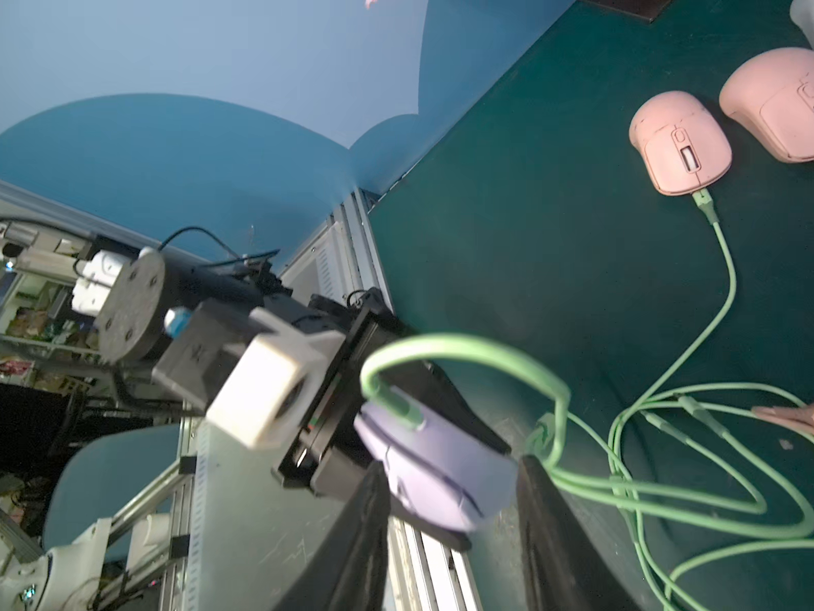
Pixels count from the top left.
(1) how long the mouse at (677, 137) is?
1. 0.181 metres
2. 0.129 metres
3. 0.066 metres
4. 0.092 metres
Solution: 4.
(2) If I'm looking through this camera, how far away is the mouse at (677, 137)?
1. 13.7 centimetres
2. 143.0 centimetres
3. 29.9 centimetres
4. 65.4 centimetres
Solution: 3.
